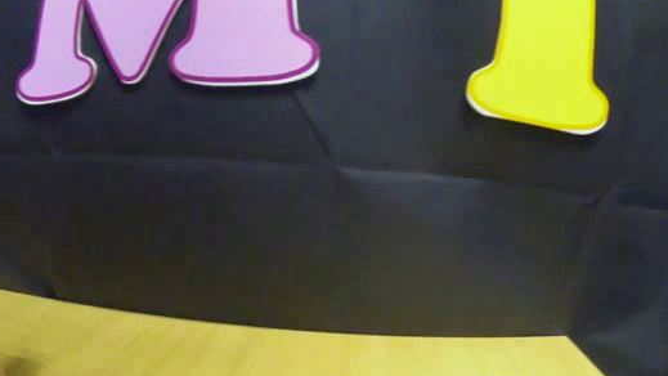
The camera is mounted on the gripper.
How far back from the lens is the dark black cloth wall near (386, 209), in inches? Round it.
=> 18
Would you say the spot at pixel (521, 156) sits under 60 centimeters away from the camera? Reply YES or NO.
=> YES.
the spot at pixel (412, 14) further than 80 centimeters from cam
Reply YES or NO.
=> NO.
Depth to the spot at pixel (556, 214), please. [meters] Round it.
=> 0.45
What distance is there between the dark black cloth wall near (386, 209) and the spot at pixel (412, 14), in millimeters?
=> 245
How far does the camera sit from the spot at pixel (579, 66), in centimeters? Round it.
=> 39
